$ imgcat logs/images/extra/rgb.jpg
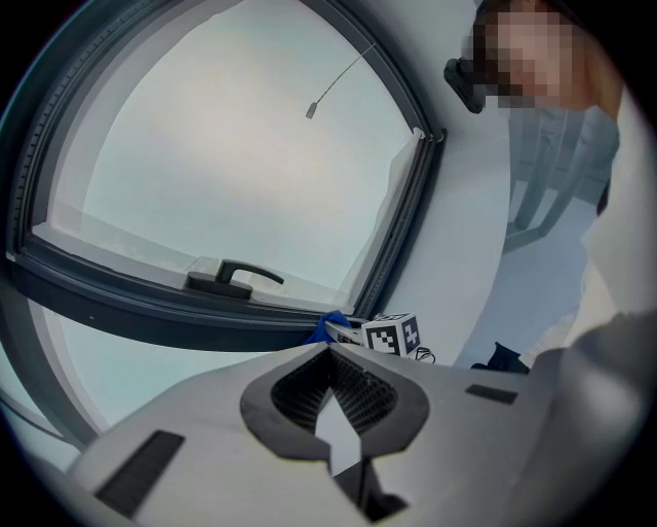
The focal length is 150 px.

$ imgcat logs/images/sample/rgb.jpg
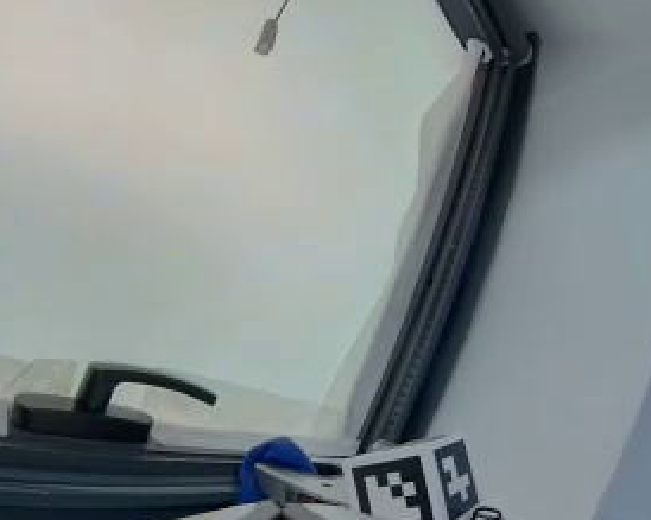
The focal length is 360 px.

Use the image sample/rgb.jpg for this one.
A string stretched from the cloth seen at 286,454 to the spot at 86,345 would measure 20.9 cm.
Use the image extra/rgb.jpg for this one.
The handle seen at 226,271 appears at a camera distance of 23.9 cm.
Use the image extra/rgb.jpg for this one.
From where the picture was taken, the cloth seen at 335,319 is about 34.1 cm away.
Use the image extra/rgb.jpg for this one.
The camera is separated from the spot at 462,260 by 34.6 cm.
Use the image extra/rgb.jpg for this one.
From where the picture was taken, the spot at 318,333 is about 35.2 cm away.
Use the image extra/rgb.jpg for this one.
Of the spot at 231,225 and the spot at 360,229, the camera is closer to the spot at 231,225.
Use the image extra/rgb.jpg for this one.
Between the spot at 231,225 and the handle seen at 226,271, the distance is 8.3 cm.
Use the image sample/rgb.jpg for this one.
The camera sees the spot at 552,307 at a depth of 46.4 cm.
